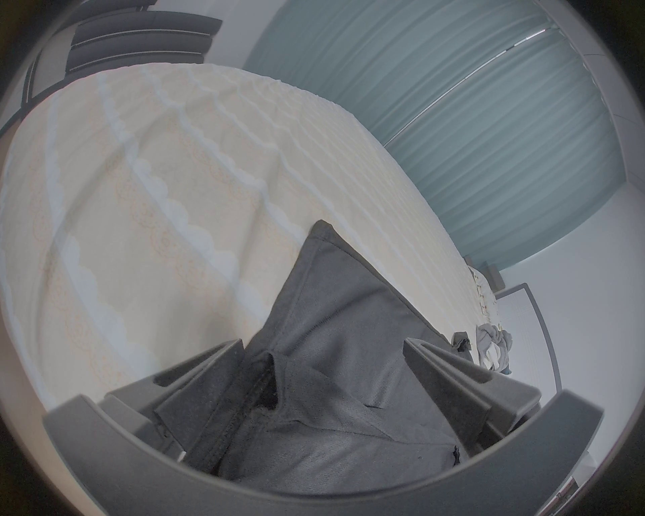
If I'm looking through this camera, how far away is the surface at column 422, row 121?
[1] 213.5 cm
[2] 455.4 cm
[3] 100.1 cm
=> 3
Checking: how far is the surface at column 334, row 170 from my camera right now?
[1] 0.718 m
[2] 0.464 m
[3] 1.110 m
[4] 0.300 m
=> 4
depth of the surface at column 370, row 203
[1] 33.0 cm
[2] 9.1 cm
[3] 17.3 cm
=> 1
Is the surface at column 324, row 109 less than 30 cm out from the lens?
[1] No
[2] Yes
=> 1
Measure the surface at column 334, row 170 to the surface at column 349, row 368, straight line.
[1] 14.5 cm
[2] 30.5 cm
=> 2
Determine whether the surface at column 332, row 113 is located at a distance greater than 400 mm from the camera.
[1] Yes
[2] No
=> 1
